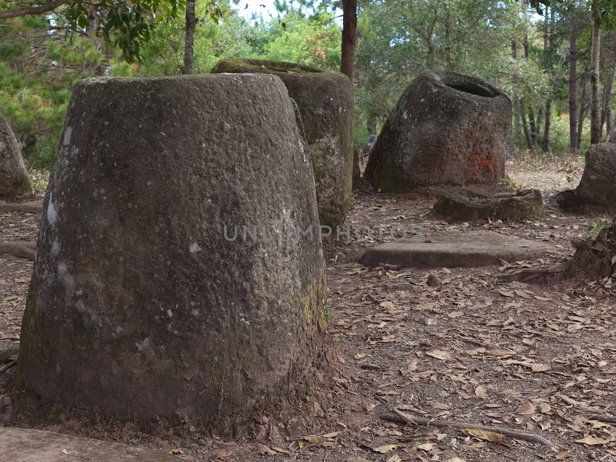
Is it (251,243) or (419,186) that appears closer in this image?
(251,243)

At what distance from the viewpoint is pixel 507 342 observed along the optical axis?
12.8ft

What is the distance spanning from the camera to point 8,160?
28.9 ft

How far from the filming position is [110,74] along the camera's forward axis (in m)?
12.9

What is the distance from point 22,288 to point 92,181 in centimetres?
323

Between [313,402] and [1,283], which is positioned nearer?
[313,402]

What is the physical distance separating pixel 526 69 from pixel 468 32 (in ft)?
8.33

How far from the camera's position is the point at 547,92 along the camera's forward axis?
18.2m

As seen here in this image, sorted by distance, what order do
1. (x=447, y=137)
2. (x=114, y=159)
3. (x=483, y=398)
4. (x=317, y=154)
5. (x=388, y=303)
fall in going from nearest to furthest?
(x=114, y=159) < (x=483, y=398) < (x=388, y=303) < (x=317, y=154) < (x=447, y=137)

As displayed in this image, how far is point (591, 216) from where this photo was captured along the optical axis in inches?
297

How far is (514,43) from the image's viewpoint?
1887 centimetres

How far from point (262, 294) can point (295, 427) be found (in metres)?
0.61

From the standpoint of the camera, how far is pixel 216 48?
65.5 feet

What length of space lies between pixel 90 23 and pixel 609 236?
42.3 ft

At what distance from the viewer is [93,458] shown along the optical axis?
2283mm

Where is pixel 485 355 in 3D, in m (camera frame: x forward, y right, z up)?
(3.73, 1.03, -0.72)

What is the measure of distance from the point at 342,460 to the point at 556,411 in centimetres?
113

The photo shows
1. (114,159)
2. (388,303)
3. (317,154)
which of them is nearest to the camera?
(114,159)

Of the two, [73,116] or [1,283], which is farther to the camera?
[1,283]

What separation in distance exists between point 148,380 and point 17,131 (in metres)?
12.4

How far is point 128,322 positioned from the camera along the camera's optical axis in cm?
261

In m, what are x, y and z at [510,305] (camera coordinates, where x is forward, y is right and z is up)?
(4.46, 1.41, -0.52)

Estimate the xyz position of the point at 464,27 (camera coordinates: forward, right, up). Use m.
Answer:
(15.56, 3.79, 4.91)
